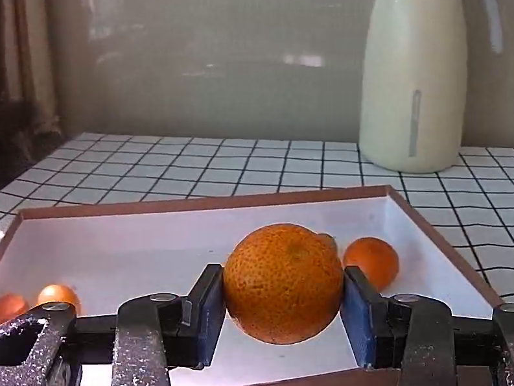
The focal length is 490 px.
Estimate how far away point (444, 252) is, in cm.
33.7
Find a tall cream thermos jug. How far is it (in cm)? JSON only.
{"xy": [415, 56], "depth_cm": 52.8}
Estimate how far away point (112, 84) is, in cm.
72.3
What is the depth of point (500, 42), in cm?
53.4
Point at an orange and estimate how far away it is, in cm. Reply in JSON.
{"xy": [282, 275], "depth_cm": 12.9}
